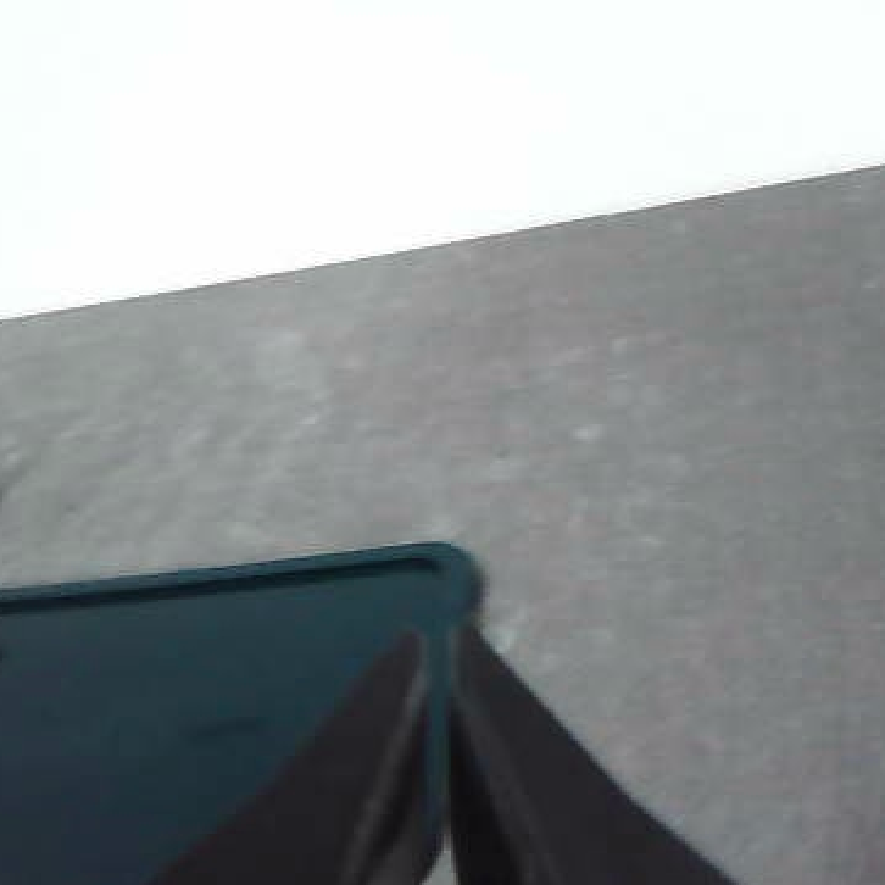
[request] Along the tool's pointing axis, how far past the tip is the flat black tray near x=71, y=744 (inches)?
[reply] approximately 8.6 in
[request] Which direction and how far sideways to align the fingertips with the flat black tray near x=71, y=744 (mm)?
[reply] 129 mm to the left
